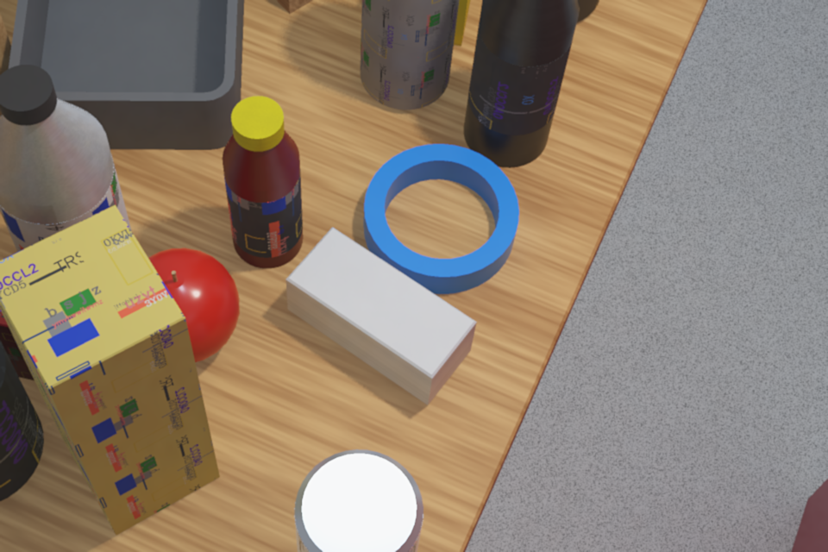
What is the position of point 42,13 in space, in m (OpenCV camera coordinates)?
(-0.264, -0.187, 0.956)

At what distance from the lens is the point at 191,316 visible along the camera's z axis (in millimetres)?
800

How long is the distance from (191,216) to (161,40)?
148 mm

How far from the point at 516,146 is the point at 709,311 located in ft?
3.22

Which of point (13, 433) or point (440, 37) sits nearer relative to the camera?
point (13, 433)

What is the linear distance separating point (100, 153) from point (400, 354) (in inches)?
8.37

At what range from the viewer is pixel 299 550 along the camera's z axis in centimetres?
70.7

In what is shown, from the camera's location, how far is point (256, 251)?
34.12 inches

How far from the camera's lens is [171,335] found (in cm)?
63.2

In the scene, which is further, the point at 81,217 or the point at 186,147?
the point at 186,147

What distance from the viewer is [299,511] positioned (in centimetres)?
68.4

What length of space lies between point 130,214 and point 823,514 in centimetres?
99.9

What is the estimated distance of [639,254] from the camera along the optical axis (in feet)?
6.10

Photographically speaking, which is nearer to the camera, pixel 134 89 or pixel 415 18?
pixel 415 18

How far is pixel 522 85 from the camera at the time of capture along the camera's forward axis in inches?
33.47

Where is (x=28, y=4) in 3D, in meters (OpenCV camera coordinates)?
(-0.261, -0.184, 0.912)

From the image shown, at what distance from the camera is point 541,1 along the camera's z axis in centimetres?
79.3
